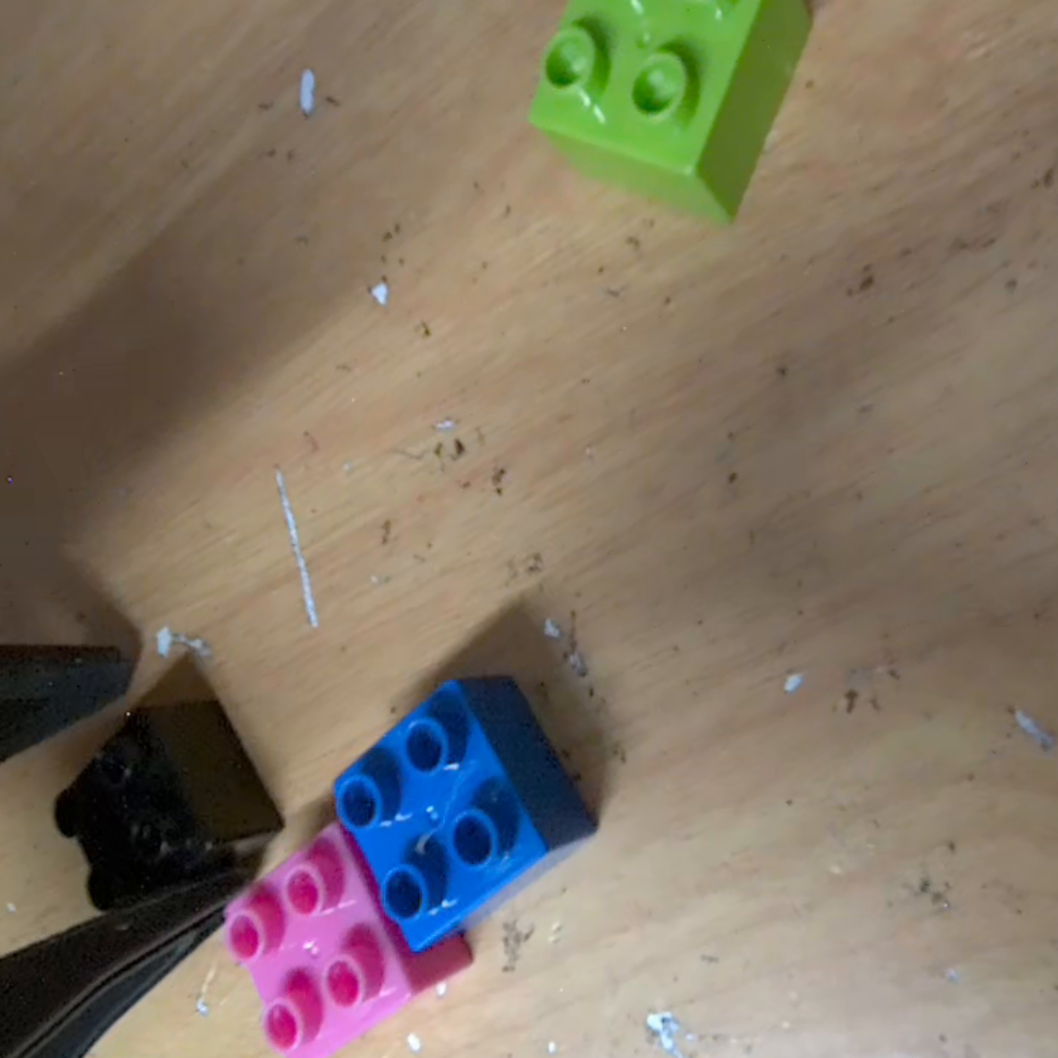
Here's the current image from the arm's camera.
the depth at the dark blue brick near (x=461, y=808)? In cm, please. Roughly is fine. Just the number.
15
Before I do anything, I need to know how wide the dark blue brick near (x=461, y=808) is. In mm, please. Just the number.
35
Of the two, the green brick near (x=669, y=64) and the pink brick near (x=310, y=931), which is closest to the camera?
green brick
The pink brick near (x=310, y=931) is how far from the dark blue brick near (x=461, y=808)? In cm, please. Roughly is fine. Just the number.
4
